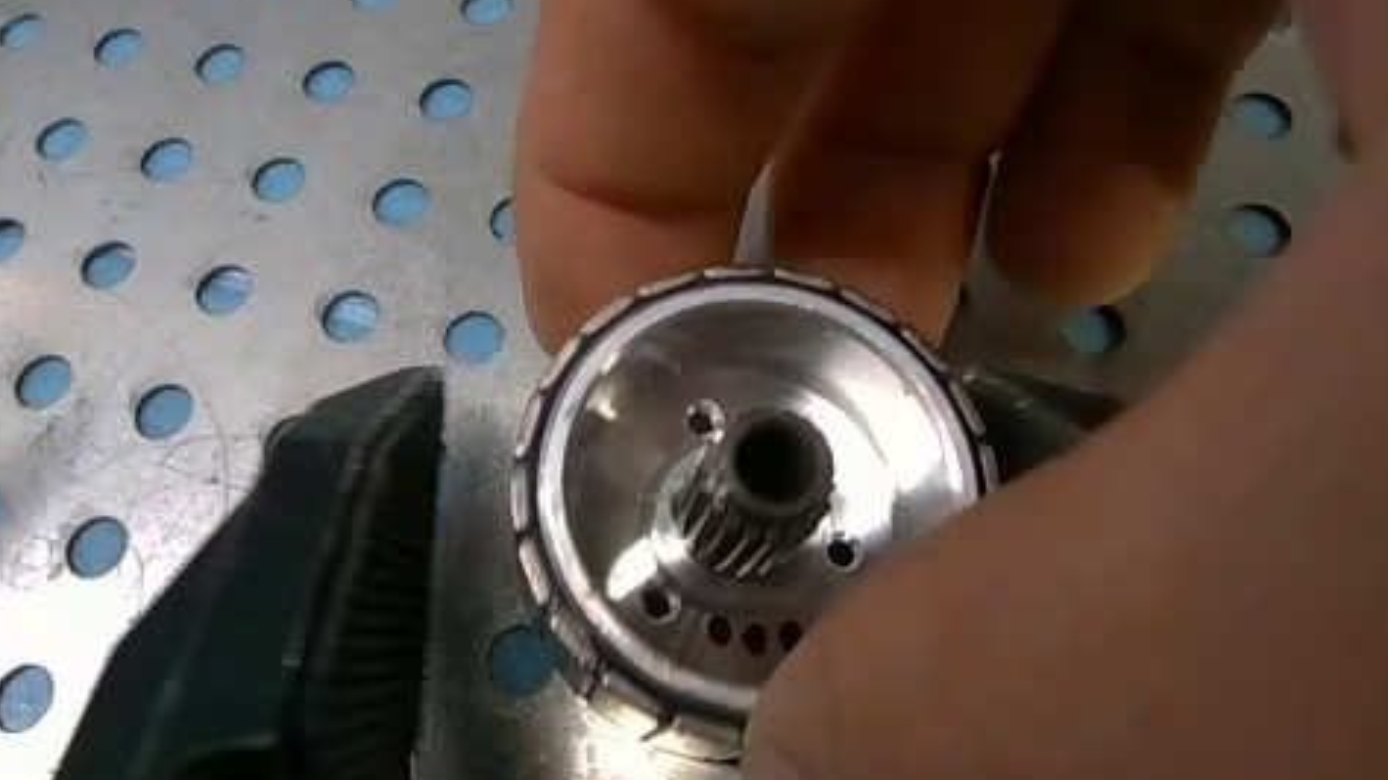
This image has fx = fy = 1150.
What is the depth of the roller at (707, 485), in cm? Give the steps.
Physical size: about 3.8 cm
Opposite edges: (553, 630), (886, 317)
Size in the image = sqrt((886 - 553)^2 + (630 - 317)^2) = 457 px
Distance from the camera = focal length * physical size / size in the image = 1150 * 3.8 / 457 = 9.6 cm
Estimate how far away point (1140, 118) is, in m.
0.10
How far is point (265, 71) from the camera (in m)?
0.14
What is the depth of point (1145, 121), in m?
0.10
